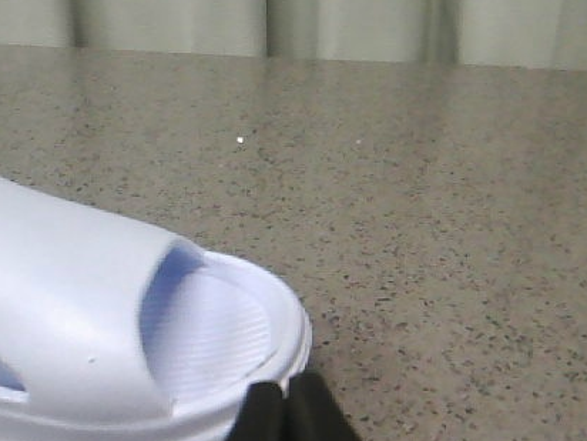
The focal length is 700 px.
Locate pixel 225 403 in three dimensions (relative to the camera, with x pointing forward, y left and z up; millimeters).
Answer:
(183, 18, -48)

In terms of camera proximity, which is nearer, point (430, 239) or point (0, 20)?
point (430, 239)

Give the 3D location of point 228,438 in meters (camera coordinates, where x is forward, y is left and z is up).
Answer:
(0.092, 0.009, -0.029)

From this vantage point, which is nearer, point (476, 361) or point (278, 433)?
point (278, 433)

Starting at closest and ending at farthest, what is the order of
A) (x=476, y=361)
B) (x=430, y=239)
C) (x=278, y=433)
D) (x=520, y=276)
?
(x=278, y=433), (x=476, y=361), (x=520, y=276), (x=430, y=239)

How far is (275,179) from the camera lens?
14.81 inches

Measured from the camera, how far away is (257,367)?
19.2 cm

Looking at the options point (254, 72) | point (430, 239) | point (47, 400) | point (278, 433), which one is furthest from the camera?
point (254, 72)

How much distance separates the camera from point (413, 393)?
0.226 meters

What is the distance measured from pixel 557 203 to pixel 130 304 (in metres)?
0.251

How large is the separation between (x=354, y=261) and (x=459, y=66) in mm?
358

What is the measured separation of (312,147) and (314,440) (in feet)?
1.113

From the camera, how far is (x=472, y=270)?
0.980 feet

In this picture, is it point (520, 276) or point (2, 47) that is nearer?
point (520, 276)

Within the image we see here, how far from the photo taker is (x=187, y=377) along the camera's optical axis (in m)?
0.195

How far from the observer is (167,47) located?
2.012ft

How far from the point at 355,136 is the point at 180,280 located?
0.756ft

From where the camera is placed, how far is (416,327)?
260 millimetres

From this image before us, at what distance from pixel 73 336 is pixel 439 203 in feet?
0.737

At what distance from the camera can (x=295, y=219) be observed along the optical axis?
1.102 ft

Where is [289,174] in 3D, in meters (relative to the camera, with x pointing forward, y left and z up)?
(0.383, 0.002, 0.025)

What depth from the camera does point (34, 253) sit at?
0.200 m

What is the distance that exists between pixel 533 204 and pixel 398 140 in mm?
104
